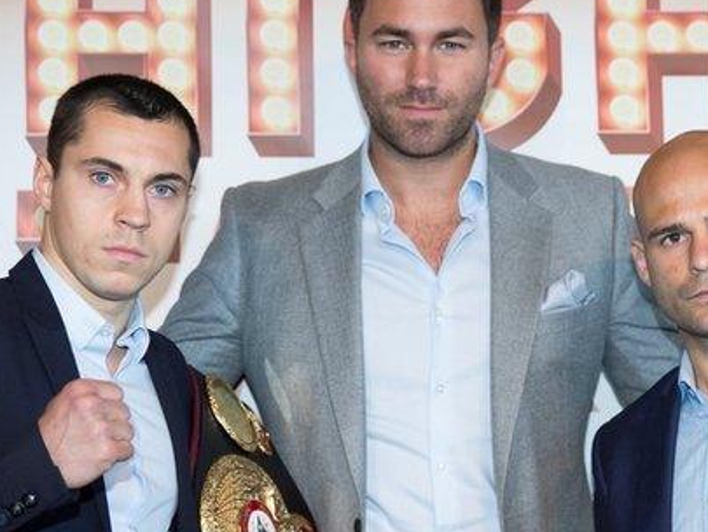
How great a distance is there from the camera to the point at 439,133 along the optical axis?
347 centimetres

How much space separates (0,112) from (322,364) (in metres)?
1.21

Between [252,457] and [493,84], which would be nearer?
[252,457]

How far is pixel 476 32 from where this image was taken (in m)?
3.51

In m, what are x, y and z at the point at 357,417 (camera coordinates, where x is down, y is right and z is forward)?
(0.34, 0.01, 3.42)

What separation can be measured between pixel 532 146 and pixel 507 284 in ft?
2.24

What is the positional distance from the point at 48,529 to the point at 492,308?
125cm

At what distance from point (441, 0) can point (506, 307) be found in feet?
2.33

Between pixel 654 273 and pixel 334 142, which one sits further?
pixel 334 142

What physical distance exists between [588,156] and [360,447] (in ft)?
3.73

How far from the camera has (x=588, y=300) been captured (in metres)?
3.55

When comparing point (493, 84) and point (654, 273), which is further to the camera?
point (493, 84)

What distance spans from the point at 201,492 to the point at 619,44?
1836 mm

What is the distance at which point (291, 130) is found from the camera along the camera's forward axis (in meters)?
4.06

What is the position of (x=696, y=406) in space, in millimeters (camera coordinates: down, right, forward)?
(279, 679, 3028)

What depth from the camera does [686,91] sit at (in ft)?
13.4

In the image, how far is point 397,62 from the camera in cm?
348

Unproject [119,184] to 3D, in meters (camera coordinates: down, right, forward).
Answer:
(-0.15, -0.43, 2.83)

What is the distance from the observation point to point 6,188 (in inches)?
160

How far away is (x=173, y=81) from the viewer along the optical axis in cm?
406

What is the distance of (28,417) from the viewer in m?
2.59
